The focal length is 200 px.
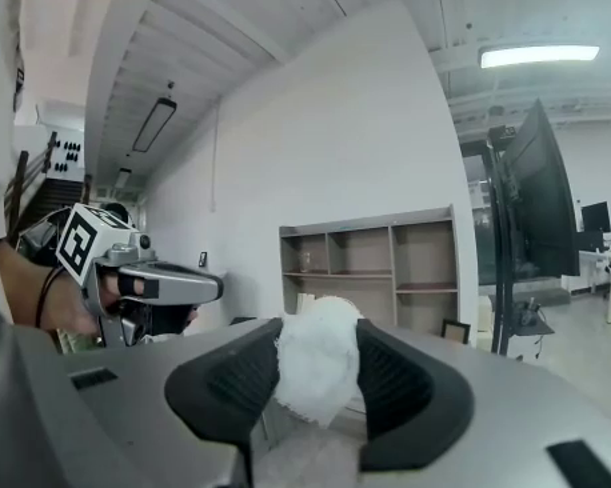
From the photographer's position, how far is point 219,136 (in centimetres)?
183.0

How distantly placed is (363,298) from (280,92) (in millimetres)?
1570

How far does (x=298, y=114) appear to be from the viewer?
121.9 centimetres

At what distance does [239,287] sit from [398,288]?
4.153ft

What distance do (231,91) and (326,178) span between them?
1.658m

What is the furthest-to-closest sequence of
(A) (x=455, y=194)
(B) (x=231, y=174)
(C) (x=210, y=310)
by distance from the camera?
(C) (x=210, y=310), (B) (x=231, y=174), (A) (x=455, y=194)

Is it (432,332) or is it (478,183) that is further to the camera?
(478,183)

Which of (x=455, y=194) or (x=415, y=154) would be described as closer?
(x=455, y=194)

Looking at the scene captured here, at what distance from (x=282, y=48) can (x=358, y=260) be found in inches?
66.20

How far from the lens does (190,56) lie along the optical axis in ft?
4.127

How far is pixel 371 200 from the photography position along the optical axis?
3.163ft

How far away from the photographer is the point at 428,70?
27.87 inches

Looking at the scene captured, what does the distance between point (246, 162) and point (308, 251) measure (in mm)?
940

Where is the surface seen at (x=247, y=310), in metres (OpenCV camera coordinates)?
(-0.472, 0.537, 1.603)

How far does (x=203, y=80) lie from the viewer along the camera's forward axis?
62.68 inches

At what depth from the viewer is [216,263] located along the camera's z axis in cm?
184.8

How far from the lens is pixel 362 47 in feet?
2.969

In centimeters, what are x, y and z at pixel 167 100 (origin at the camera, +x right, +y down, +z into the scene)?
(-132.8, -128.4, 142.6)

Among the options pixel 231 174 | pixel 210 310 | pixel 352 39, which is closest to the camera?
pixel 352 39

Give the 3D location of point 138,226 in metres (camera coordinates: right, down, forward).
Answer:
(-4.079, -0.342, 4.204)

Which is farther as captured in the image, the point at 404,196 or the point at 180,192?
the point at 180,192

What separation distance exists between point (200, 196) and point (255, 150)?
37.56 inches

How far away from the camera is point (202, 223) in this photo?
2015 millimetres
